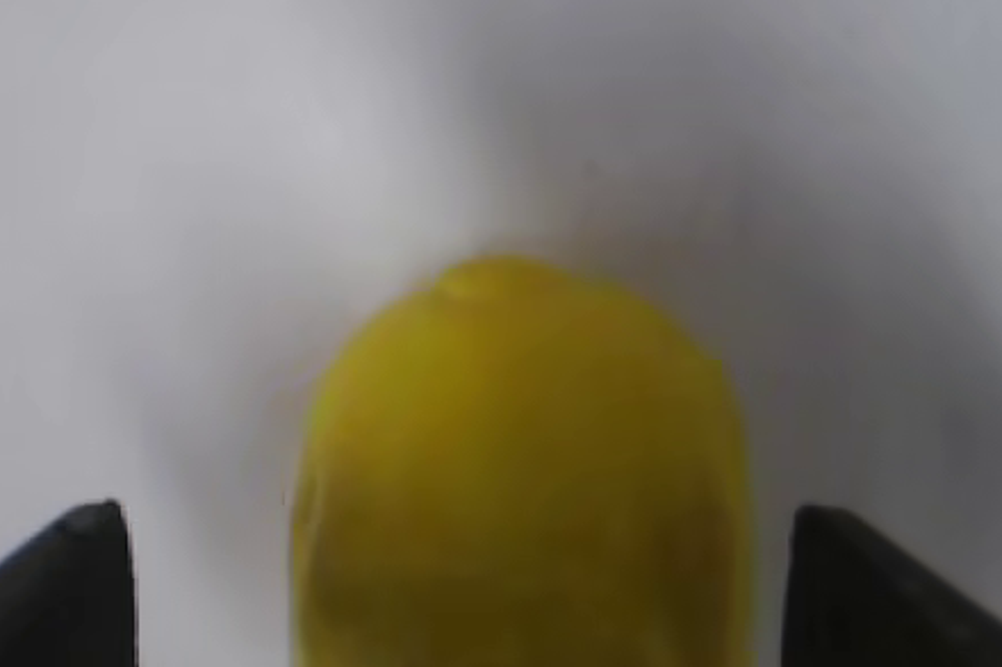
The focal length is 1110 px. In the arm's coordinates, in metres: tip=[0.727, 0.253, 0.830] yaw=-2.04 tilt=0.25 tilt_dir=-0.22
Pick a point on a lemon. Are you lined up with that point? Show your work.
Lemon: at (518, 563)
Where the gripper would land: (457, 593)
Error right in the image ≈ 0.006 m
Error up in the image ≈ 0.008 m
Image right, in the arm's axes = (cos(yaw), sin(yaw)) = (cos(-2.04), sin(-2.04)) = (-0.452, -0.892)
Image up, in the arm's axes = (-sin(yaw), cos(yaw)) = (0.892, -0.452)
Move = error right × image right + error up × image up = 0.006 × (-0.452, -0.892) + 0.008 × (0.892, -0.452) = (0.004, -0.009) m
Target = tip + move = (0.727, 0.253) + (0.004, -0.009) = (0.731, 0.244) m
Length of the move = √(0.004² + (-0.009)²) = 0.010 m
Lined up (within 0.02 m)? 0.010 < 0.02, so yes
